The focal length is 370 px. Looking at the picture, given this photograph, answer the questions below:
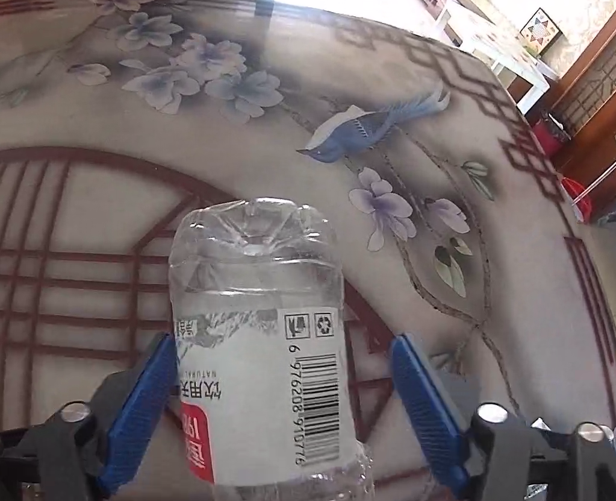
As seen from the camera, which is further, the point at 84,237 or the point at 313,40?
the point at 313,40

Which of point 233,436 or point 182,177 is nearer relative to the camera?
point 233,436

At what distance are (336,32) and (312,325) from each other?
311 millimetres

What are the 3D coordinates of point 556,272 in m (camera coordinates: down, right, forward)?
(0.018, 0.197, 0.246)

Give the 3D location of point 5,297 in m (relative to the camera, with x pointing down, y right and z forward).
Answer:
(0.022, -0.133, 0.123)

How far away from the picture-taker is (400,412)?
158 mm

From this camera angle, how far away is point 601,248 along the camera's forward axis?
1690 millimetres

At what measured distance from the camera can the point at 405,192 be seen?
0.23 meters

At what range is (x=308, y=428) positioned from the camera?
9.3 centimetres

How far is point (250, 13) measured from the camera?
0.942 feet

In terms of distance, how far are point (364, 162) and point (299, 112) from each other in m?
0.05

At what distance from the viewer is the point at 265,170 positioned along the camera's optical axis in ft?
0.66

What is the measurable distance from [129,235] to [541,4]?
298.9cm

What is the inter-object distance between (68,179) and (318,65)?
0.672 ft

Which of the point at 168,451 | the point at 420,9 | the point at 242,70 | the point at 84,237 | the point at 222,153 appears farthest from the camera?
the point at 420,9

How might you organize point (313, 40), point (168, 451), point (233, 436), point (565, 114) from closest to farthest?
point (233, 436), point (168, 451), point (313, 40), point (565, 114)

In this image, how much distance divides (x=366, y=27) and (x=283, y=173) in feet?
0.81

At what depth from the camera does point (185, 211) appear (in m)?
0.17

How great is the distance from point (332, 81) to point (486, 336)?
210mm

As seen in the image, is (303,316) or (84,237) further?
(84,237)

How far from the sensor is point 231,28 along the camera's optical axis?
0.870 feet

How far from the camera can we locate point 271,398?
92mm

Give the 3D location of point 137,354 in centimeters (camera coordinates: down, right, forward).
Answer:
(4.3, -6.9, 13.5)
